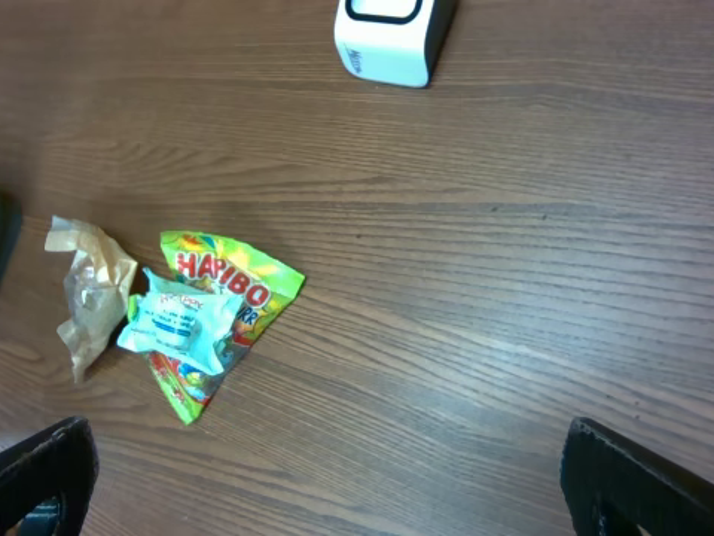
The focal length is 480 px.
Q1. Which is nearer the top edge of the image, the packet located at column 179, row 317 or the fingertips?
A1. The packet located at column 179, row 317.

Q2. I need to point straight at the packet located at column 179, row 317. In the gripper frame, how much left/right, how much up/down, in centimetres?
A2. 12.9 cm left; 14.3 cm down.

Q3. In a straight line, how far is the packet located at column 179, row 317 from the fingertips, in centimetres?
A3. About 34.7 cm.

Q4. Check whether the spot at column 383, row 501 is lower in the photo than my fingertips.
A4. Yes.

